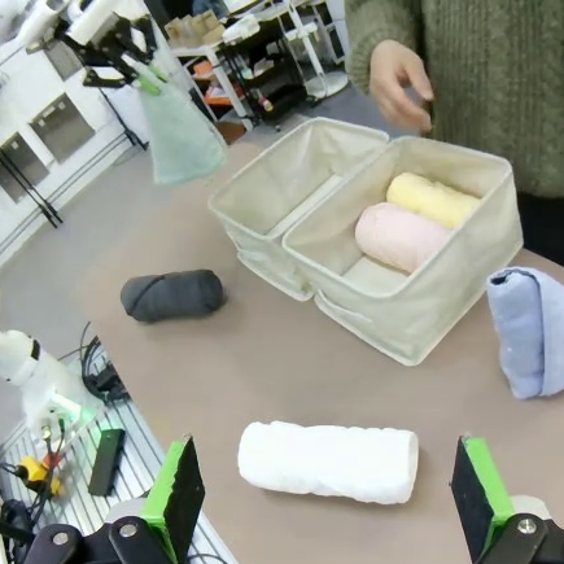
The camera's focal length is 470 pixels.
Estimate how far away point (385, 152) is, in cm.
69.9
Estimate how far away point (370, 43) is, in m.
0.59
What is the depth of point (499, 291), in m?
0.41
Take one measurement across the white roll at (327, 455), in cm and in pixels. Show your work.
Actual span ~ 8.0 cm
Edge pixels: (324, 495), (330, 426)
Apparent span = sqrt((330 - 324)**2 + (495 - 426)**2) = 69 px
